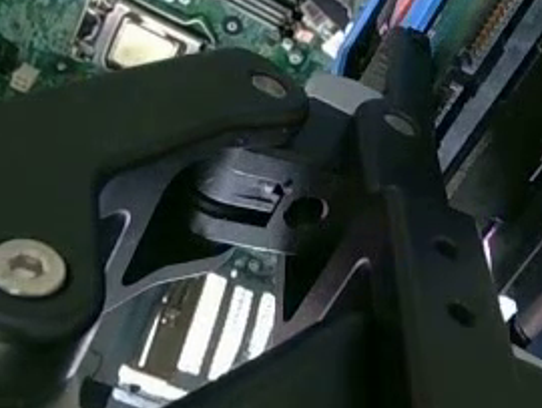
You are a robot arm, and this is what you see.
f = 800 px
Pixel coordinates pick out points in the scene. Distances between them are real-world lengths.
- How far is the spot at (229, 214) to the spot at (25, 258)?
- 4.1 centimeters
- Judging from the image, how far is the spot at (450, 276) from the spot at (418, 195)?
- 1.6 centimeters
- Calculate the distance from the spot at (265, 143) to the spot at (512, 125).
- 4.9 centimeters
- Farther one, the spot at (25, 258) or the spot at (229, 214)?
- the spot at (229, 214)
- What distance is the spot at (274, 15) from the camera at?
- 43.4 centimeters
- How far back from the lens is the spot at (450, 276)?
- 8.6 centimeters
